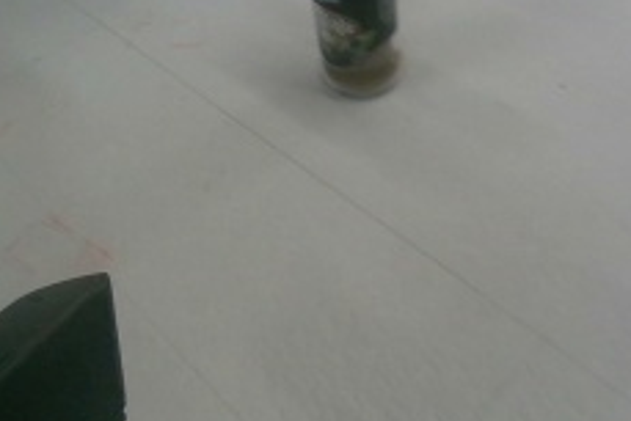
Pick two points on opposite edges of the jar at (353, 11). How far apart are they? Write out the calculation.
True size: about 3.4 cm
Endpoints: (316, 13), (396, 9)
Apparent size = sqrt((396 - 316)^2 + (13 - 9)^2) = 80 px
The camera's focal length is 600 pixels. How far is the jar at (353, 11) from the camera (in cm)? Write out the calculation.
Depth = focal length * true size / apparent size = 600 * 3.4 / 80 = 25.5 cm
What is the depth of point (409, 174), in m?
0.258
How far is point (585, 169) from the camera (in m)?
0.252
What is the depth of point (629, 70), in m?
0.285
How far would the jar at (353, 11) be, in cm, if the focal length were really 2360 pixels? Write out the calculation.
Depth = focal length * true size / apparent size = 2360 * 3.4 / 80 = 100.3 cm
